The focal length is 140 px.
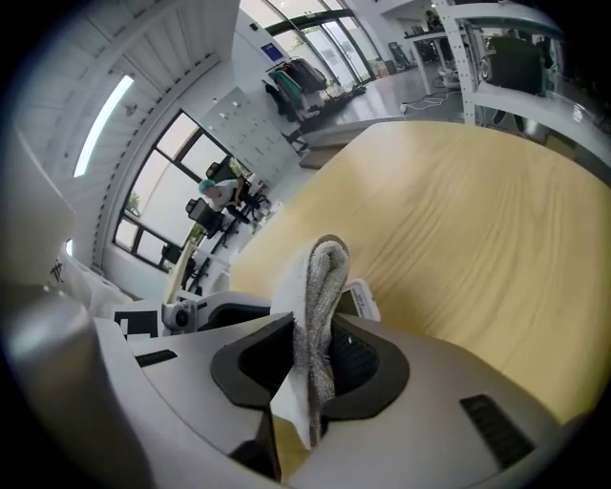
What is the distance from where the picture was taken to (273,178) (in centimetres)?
277.0

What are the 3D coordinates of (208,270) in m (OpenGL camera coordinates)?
(-2.340, -0.610, -2.817)

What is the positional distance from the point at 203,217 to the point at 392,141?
3052 millimetres

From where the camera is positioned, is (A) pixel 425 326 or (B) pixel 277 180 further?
(B) pixel 277 180

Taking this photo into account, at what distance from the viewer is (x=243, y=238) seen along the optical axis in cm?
236.4

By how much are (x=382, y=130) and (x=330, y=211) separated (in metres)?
0.284

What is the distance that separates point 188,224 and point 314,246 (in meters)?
3.938

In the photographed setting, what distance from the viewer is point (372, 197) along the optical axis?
20.0cm

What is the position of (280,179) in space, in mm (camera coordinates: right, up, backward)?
(-678, 1350, -2834)

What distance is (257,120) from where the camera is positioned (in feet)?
6.678

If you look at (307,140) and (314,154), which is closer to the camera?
(314,154)

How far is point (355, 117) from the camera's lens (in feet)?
5.447

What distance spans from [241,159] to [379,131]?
2776 mm

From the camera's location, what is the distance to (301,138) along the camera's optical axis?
9.270 ft

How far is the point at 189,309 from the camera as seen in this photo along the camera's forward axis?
0.123m

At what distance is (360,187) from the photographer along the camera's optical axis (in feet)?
0.746

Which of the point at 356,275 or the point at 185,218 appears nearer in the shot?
the point at 356,275

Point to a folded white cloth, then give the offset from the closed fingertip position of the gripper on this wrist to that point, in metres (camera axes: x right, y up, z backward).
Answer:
(320, 278), offset (0.012, 0.029, 0.010)
